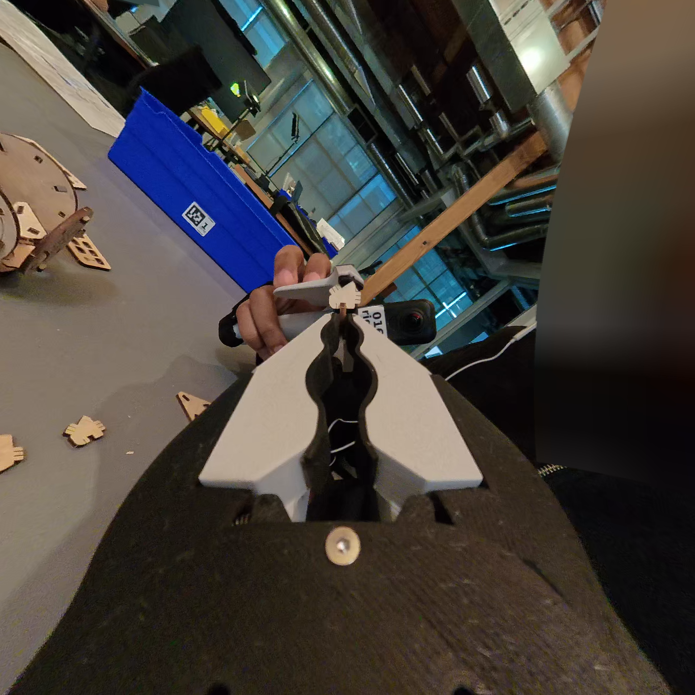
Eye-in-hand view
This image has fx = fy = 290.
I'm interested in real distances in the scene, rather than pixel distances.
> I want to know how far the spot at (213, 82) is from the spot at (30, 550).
about 2533 mm
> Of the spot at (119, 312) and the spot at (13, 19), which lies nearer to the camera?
the spot at (119, 312)
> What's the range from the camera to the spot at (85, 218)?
about 172 mm
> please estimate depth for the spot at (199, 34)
about 4490 mm
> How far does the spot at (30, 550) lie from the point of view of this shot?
about 110 mm
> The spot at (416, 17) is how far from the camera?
about 3117 mm
